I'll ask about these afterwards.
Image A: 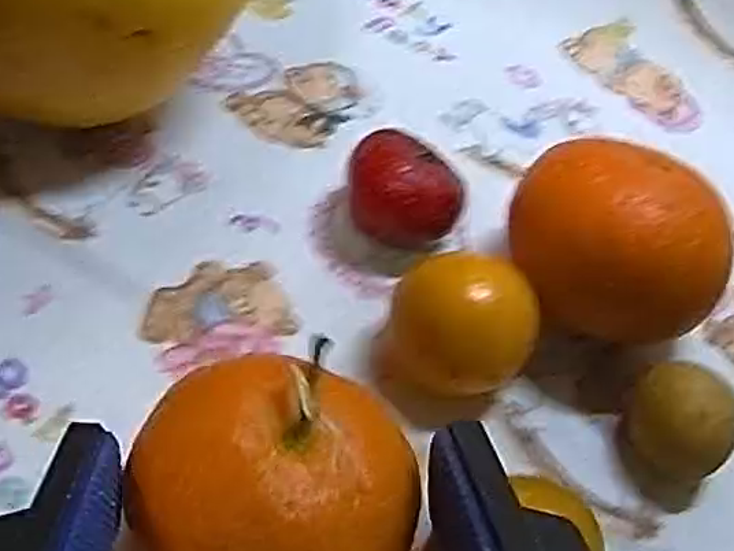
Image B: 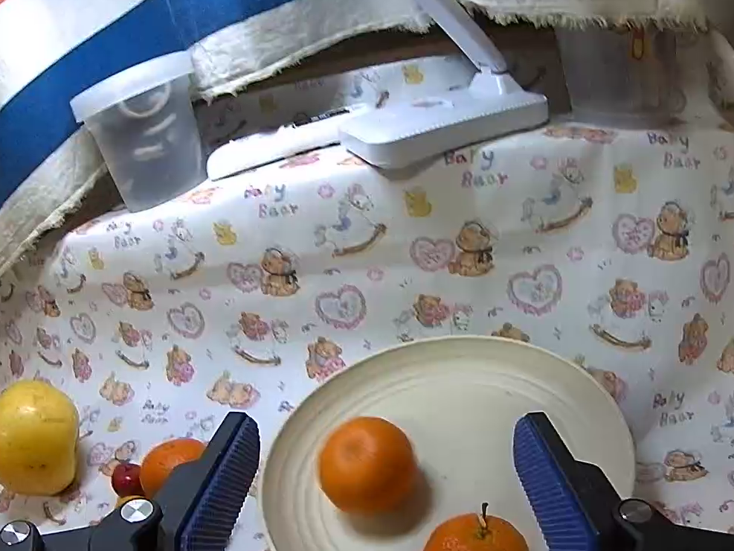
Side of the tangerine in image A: right.
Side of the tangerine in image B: left.
